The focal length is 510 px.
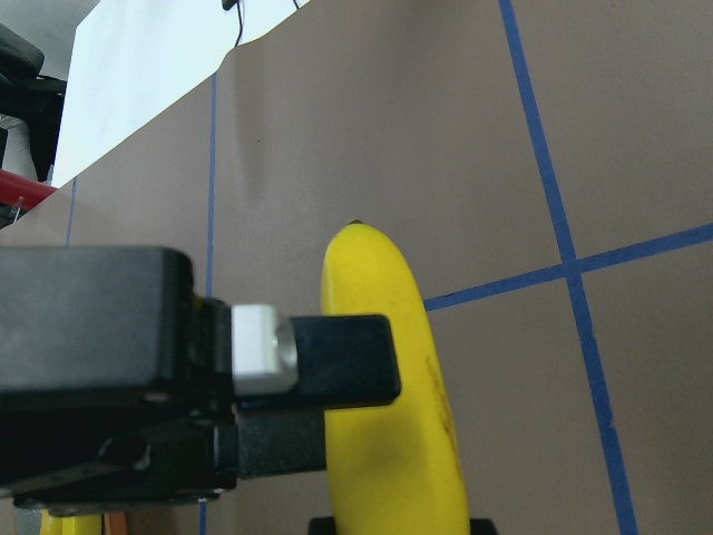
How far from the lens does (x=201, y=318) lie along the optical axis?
8.6 centimetres

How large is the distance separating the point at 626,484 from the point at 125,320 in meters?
0.325

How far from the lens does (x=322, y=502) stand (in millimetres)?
438

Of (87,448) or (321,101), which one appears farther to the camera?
(321,101)

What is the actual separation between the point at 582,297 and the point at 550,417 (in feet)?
0.272

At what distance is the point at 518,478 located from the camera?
34.5 centimetres

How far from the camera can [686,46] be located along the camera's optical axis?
0.340 metres

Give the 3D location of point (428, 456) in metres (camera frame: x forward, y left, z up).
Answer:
(0.119, -0.016, -0.044)

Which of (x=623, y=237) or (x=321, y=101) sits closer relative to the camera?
(x=623, y=237)

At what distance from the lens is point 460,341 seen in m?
0.393

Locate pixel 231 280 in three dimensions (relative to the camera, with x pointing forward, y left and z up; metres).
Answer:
(0.583, 0.142, -0.016)

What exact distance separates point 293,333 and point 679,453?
11.57 inches

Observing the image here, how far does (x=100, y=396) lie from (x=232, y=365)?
0.021 meters

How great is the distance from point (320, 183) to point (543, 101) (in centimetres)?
22.8

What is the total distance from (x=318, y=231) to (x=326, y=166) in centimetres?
6.9

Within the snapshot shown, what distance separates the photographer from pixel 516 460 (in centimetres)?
34.8

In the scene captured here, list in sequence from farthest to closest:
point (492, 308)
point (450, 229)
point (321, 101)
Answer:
1. point (321, 101)
2. point (450, 229)
3. point (492, 308)

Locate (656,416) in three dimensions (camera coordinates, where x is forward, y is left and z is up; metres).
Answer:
(0.304, -0.178, -0.089)

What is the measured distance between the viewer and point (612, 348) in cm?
32.7

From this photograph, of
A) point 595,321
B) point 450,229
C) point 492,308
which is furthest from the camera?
point 450,229

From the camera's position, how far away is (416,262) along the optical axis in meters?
0.434

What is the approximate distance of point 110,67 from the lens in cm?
121.8

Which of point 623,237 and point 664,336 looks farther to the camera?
point 623,237
